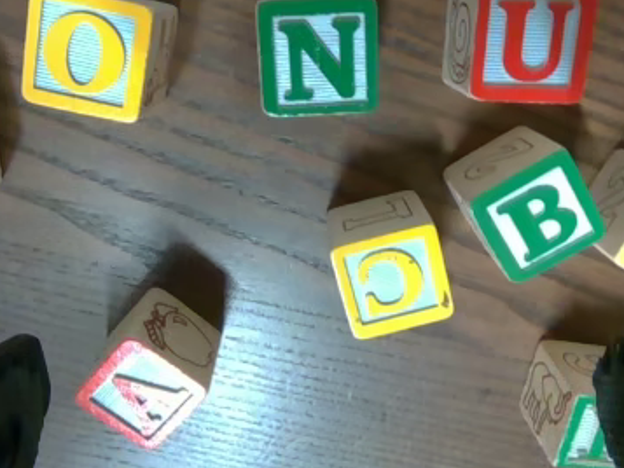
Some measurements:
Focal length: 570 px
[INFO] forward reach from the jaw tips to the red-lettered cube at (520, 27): 0.071 m.
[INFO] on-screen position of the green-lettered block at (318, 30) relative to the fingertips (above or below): Above.
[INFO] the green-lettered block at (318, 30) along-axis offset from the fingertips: 0.069 m.
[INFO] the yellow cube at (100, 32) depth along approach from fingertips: 0.067 m.
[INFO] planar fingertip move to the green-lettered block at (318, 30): Right by 0.001 m / up by 0.042 m.
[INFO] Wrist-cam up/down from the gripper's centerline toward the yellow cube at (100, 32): Up.
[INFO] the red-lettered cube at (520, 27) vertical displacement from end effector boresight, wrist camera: Up by 0.042 m.
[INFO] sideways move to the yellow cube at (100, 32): Left by 0.052 m.
